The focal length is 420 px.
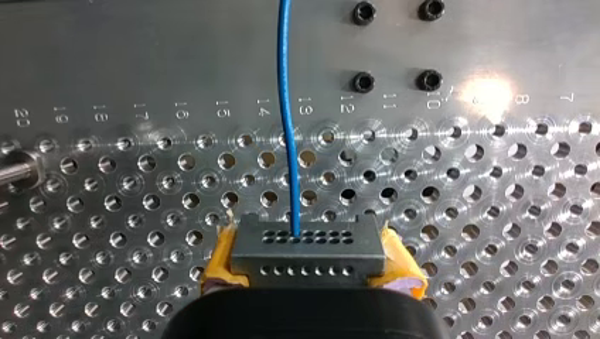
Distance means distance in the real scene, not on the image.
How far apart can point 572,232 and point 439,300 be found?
2.88 inches

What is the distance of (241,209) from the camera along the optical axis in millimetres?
217

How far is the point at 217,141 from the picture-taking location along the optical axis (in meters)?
0.209

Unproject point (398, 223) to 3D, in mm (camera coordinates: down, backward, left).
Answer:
(21, -215, -49)

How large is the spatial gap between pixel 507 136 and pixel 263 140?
4.56 inches

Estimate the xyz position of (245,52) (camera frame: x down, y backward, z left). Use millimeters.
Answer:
(-60, -199, 26)

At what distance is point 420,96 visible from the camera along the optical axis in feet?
0.656

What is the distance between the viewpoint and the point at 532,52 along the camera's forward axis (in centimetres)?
19.3

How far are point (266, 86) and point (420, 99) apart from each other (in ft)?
0.239

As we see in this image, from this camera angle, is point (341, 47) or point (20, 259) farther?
point (20, 259)

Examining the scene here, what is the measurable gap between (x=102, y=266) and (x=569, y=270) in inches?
9.51

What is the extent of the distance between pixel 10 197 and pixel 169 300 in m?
0.097

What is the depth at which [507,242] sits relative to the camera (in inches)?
8.45

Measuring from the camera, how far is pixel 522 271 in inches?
8.57

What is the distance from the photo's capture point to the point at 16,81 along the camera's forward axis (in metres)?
0.207

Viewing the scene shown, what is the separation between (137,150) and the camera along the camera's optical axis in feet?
0.696

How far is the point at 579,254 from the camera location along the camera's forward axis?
214 mm

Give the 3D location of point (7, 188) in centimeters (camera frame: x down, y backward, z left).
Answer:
(0.4, -21.9, 15.1)

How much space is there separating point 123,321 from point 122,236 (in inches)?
1.93

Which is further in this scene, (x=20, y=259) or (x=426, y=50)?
(x=20, y=259)
